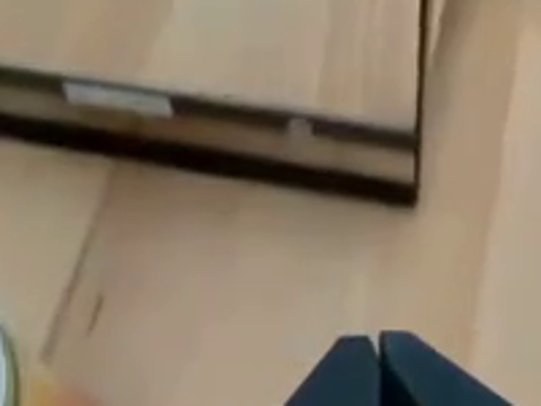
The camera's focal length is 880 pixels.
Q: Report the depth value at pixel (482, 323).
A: 271 millimeters.
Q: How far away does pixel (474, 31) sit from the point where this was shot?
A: 326 millimeters.
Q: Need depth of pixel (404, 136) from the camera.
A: 257 millimeters.
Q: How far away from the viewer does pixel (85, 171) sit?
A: 314 millimeters.
